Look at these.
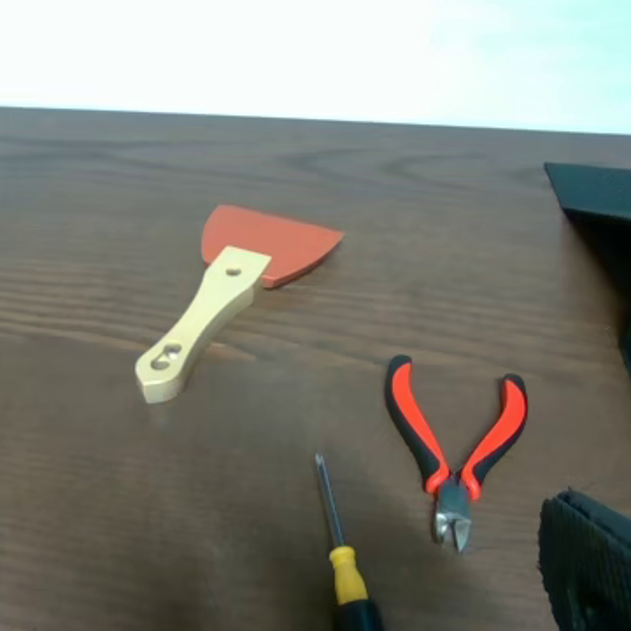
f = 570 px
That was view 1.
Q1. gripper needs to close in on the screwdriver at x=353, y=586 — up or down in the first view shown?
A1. down

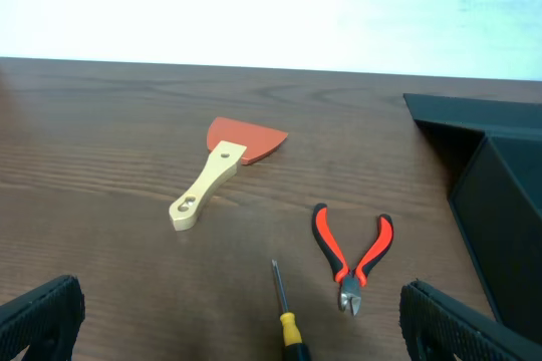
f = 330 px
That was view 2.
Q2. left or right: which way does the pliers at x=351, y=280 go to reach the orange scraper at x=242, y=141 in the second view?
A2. left

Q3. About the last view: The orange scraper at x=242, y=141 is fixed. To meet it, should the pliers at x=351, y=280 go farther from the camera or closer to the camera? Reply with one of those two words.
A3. farther

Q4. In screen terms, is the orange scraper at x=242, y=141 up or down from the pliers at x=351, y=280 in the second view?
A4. up

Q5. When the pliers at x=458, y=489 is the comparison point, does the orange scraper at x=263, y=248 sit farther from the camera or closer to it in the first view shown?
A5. farther

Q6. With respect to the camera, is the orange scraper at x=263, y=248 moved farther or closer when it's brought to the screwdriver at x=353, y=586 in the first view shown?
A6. closer

